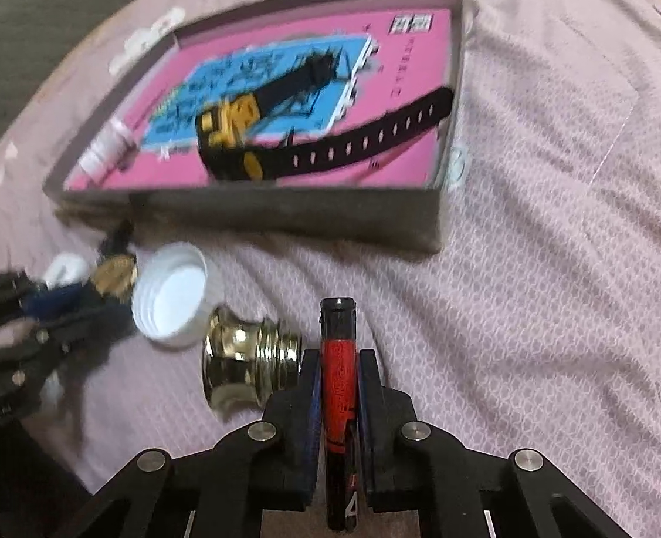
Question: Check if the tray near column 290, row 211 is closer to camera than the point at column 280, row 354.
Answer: No.

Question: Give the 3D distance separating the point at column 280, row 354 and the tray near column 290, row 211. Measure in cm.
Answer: I'd say 5.8 cm.

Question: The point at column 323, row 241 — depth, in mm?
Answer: I'd estimate 160 mm.

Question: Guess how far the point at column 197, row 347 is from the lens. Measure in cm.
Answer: Maybe 16.5 cm.

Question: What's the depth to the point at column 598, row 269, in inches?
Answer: About 4.5 in from the camera.

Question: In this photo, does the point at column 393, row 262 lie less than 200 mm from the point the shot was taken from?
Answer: Yes.

